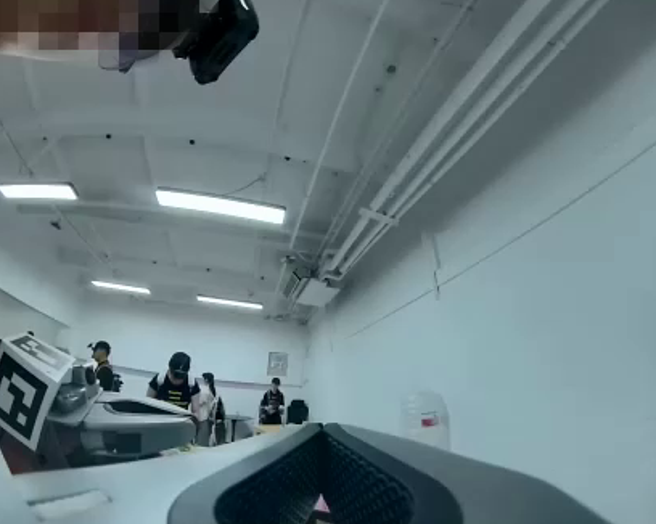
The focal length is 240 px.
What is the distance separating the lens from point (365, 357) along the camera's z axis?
2.81 meters

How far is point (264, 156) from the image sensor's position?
253.0cm

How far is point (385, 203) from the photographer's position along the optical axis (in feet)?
6.72

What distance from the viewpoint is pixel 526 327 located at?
1.08m

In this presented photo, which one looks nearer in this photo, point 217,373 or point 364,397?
point 364,397

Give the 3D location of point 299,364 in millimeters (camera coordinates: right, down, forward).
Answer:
(-662, 2340, 5252)

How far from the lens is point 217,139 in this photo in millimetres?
2299

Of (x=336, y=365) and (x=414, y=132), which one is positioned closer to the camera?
(x=414, y=132)

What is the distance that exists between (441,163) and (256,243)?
9.106ft

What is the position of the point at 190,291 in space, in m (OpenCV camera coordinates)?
(-2.921, 0.554, 4.760)

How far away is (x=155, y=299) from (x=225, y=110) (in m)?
4.51

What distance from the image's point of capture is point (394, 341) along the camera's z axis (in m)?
2.31

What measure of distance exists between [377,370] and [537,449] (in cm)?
182.5

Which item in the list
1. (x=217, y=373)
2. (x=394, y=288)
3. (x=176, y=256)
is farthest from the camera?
(x=217, y=373)

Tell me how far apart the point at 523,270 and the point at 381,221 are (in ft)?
3.85

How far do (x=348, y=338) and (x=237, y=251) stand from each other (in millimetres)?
2208

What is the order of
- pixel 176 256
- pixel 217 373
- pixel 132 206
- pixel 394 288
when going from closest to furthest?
pixel 394 288 → pixel 132 206 → pixel 176 256 → pixel 217 373

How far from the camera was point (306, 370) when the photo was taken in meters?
5.13

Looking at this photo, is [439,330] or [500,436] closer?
[500,436]

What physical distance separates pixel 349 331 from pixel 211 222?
246.0 cm

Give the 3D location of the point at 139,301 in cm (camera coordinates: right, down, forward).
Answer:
(-429.1, 73.7, 468.0)

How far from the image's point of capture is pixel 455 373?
1.47 meters

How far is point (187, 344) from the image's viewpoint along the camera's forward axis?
4621 millimetres
